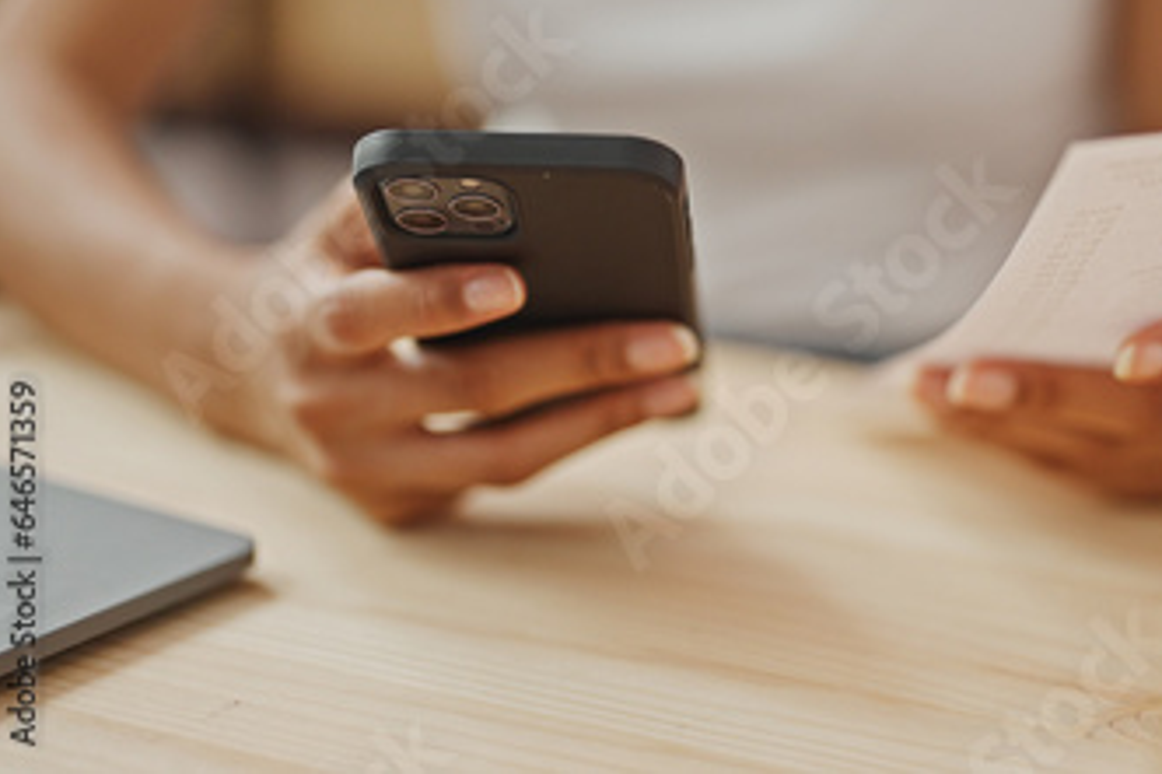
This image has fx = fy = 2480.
depth reading for the white paper receipt located at [1125, 239]: 56.6 cm
